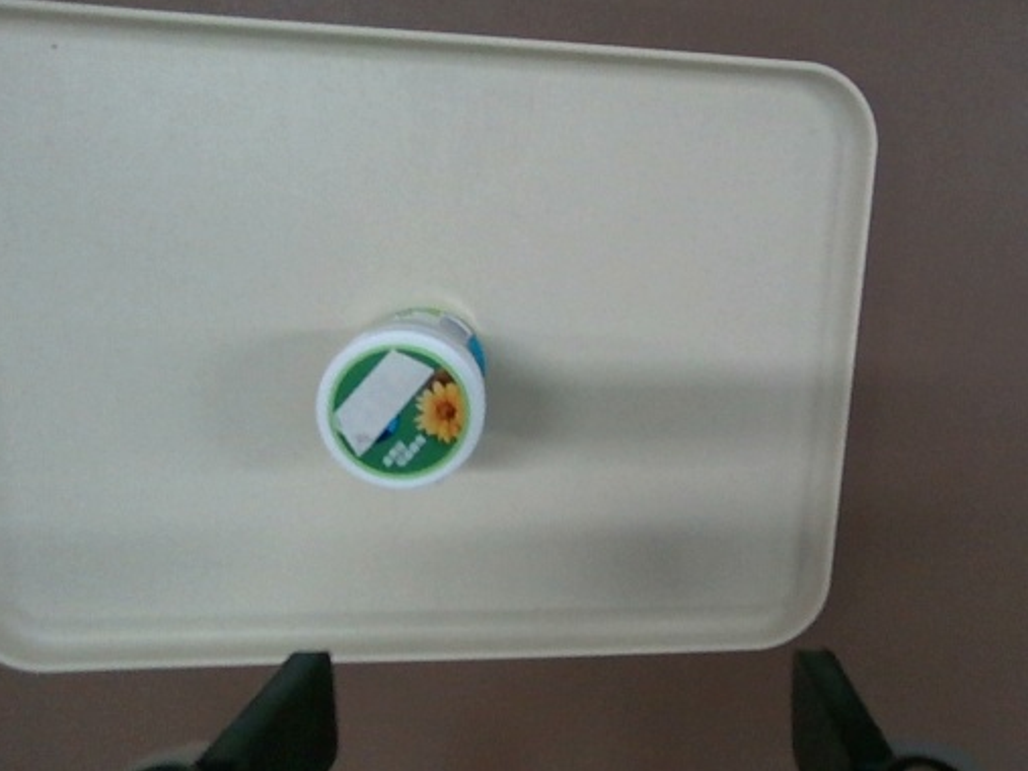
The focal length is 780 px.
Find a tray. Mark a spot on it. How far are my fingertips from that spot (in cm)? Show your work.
Where the fingertips would meet: at (566, 655), depth ~ 15.5 cm
Tray: at (203, 197), depth ~ 31.1 cm
Forward = object depth - fingertip depth = 31.1 - 15.5 = 15.6 cm
Right of the fingertips ~ -15.6 cm
Down from the fingertips ~ -12.9 cm
Total distance = sqrt(forward**2 + right**2 + down**2) = sqrt(15.6**2 + (-15.6)**2 + (-12.9)**2) = 25.6 cm
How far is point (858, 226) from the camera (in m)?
0.351
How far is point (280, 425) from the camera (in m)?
0.334
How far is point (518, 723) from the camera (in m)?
0.382
